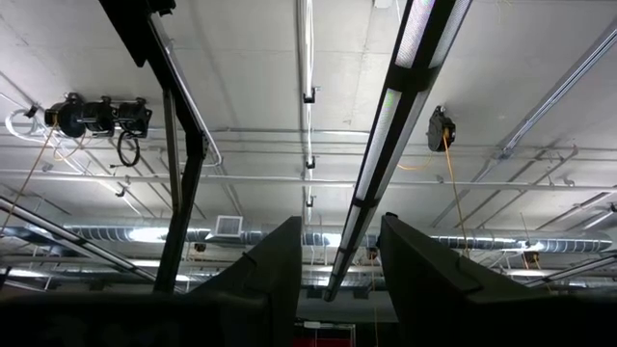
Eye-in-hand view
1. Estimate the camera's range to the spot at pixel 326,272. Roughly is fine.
around 5.18 m
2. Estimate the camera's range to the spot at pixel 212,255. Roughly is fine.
around 4.93 m
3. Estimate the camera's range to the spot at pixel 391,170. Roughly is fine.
around 1.97 m
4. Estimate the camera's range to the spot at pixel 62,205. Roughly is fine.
around 4.09 m
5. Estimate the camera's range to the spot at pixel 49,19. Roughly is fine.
around 1.95 m
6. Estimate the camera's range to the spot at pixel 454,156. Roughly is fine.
around 3.29 m
